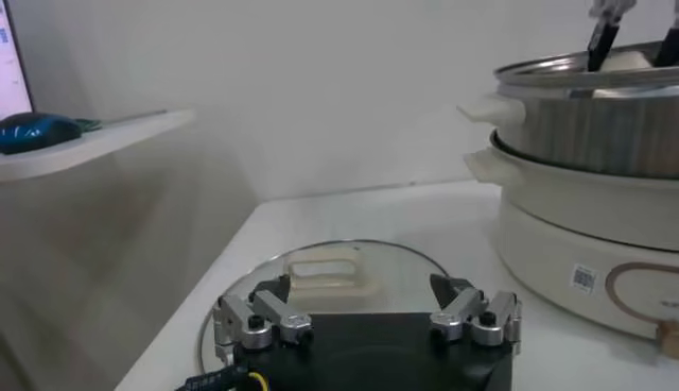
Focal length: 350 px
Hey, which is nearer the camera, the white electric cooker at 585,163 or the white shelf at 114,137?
the white electric cooker

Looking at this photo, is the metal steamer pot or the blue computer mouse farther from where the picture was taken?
the blue computer mouse

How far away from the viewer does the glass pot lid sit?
about 39 cm

